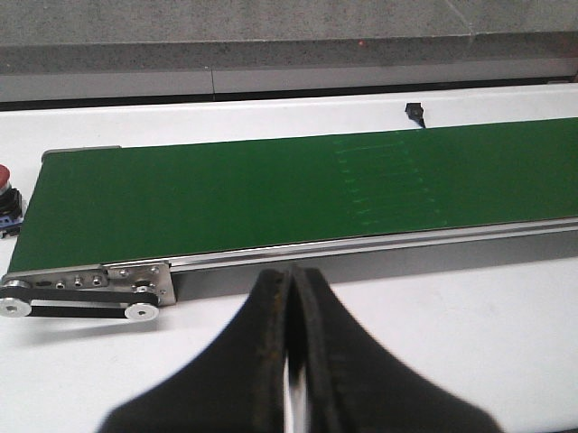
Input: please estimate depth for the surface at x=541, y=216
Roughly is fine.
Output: ~42 cm.
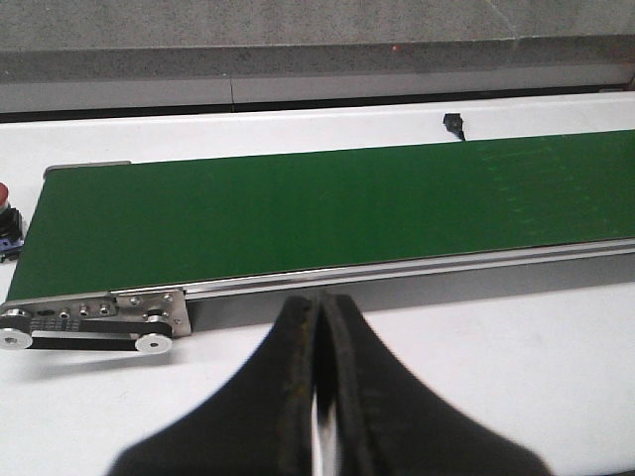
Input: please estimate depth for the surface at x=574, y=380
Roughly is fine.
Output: ~41 cm.
